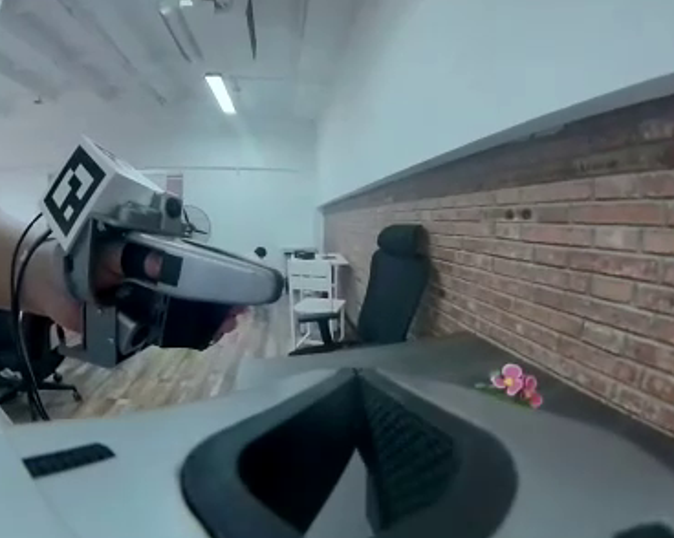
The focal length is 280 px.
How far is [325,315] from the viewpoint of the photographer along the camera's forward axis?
1644 mm

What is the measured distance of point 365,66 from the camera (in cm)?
177.0

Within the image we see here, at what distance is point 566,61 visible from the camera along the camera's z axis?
37.9cm

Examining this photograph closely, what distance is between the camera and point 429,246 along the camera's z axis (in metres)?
1.32

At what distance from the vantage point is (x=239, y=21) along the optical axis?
1757 mm

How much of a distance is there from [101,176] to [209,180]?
209.73 inches

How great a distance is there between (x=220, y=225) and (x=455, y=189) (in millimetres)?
4684

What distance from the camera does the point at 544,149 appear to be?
2.018ft

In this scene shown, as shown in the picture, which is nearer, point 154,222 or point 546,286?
point 154,222

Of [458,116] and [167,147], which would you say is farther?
[167,147]

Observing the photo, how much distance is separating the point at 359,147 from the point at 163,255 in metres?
2.08

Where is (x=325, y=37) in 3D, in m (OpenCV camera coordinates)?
(-0.163, -2.509, 2.403)

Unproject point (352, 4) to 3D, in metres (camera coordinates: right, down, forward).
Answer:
(0.111, -2.398, 1.855)

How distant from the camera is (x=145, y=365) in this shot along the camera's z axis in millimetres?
2113

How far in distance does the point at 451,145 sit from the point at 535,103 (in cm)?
37.9

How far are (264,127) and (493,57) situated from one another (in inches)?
192.33

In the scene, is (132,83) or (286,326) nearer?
(286,326)

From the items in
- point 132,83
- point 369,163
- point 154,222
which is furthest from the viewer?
point 132,83

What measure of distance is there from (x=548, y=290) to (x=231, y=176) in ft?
16.89

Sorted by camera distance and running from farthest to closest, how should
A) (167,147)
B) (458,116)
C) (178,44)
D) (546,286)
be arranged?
(167,147) → (178,44) → (458,116) → (546,286)

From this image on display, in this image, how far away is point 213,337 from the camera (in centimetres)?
23.3

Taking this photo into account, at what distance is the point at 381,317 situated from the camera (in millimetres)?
1453

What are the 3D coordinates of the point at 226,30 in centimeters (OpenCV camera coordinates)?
(-104.3, -211.5, 187.1)
